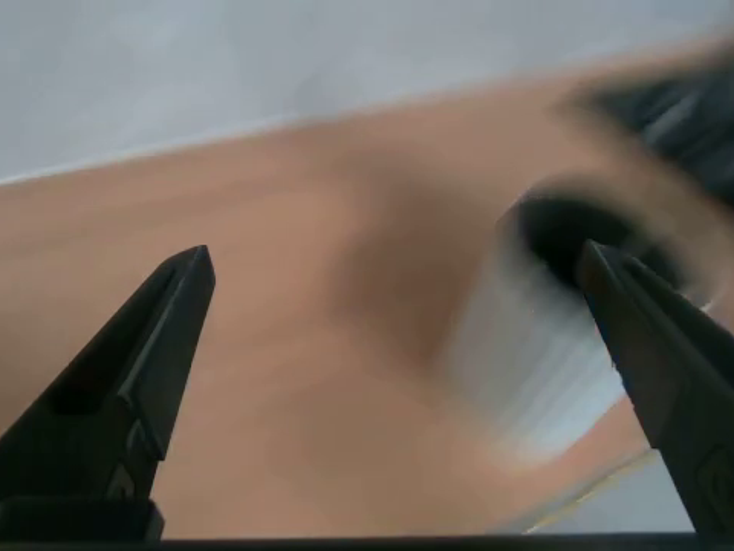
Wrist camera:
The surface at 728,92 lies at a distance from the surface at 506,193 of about 671 millimeters.
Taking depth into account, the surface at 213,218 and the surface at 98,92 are 210 millimeters apart.
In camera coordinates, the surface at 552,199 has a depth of 400 millimeters.
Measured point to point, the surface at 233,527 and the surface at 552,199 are 368 millimeters apart.
